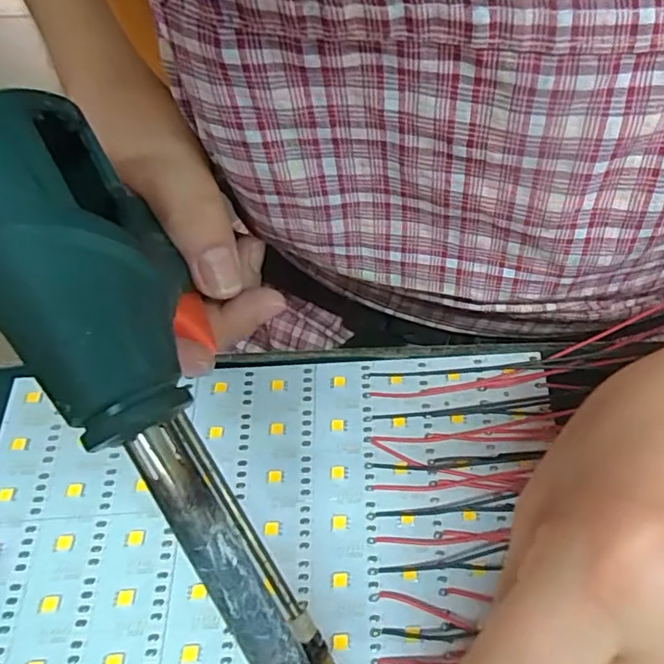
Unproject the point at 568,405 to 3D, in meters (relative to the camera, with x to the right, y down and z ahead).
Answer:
(0.097, 0.030, 0.216)

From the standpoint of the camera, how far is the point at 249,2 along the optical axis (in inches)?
6.01

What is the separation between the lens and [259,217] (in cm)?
21.9

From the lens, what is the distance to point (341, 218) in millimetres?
213

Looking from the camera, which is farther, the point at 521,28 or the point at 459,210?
the point at 459,210

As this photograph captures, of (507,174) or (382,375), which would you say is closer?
(507,174)

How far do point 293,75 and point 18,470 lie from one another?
0.171 meters

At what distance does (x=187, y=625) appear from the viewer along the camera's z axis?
19.0cm

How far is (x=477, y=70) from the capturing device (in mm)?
159

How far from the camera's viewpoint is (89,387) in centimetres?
14.1

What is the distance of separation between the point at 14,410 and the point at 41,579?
0.069 metres

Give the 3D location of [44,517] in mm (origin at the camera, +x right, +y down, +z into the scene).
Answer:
(-99, 67, 217)

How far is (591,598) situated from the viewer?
0.095m

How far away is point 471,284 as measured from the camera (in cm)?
21.6

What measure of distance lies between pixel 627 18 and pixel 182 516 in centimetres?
16.9

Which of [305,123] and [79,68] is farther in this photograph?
[79,68]

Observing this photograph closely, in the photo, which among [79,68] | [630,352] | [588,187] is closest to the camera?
[588,187]

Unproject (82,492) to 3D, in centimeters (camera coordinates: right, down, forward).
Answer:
(-8.8, 5.9, 22.0)

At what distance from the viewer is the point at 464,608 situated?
181 mm

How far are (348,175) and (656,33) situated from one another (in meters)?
0.101

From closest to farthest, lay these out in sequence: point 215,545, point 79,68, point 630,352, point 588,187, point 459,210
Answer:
point 215,545, point 588,187, point 459,210, point 630,352, point 79,68

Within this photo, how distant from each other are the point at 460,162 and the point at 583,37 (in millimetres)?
49

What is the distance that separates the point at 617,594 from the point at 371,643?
0.360ft
